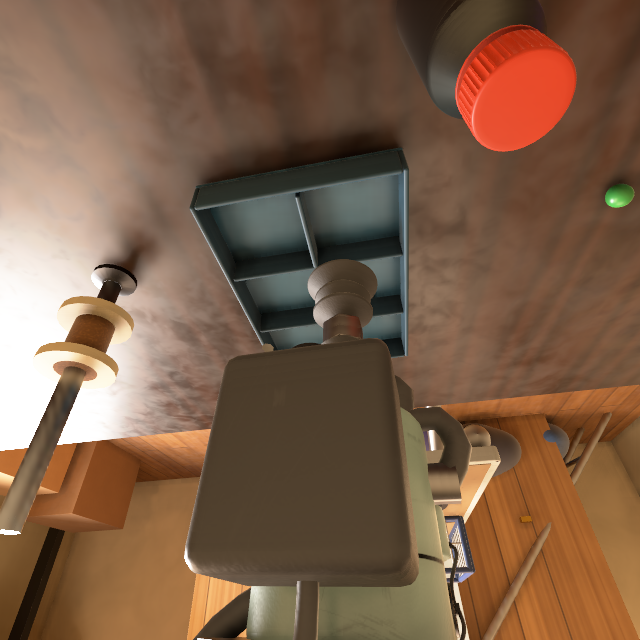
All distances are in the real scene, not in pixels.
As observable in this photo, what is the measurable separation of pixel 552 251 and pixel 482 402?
256.3cm

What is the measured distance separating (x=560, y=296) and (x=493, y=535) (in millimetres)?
2602

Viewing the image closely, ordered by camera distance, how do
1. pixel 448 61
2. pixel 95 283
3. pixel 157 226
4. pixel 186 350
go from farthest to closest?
1. pixel 186 350
2. pixel 95 283
3. pixel 157 226
4. pixel 448 61

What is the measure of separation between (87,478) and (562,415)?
357.8cm

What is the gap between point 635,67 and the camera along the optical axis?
23.9cm

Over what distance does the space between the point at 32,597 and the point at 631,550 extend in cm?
450.3

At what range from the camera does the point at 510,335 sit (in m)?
0.465

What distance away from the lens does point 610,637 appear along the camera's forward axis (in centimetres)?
204.7

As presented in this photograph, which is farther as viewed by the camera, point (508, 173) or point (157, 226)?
point (157, 226)

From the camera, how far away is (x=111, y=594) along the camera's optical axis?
330.7 cm

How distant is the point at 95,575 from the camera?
11.235 ft

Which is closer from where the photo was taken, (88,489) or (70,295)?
(70,295)

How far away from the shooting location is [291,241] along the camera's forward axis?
1.104 ft

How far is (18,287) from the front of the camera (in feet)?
1.234

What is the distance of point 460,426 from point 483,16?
14.6cm

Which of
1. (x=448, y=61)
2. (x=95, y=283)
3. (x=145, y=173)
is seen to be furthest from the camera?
(x=95, y=283)

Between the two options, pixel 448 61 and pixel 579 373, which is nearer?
pixel 448 61

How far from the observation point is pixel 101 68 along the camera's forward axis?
0.757 feet

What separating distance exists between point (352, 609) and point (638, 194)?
0.391m

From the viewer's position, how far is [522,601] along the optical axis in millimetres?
2202

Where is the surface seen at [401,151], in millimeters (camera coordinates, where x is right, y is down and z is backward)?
(58, -121, -270)

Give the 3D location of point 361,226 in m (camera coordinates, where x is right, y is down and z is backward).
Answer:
(0.036, -0.081, -0.326)

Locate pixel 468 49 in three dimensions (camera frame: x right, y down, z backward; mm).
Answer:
(55, -101, -140)
